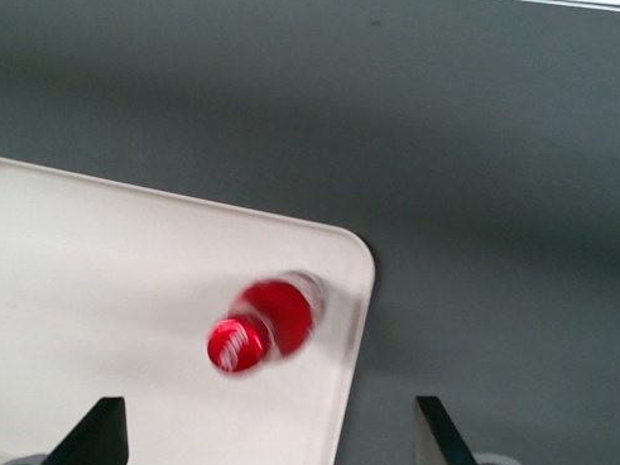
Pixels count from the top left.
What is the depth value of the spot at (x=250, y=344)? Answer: 10.0 in
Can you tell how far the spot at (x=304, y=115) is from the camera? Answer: 16.6 in
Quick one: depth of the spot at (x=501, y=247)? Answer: 15.8 in
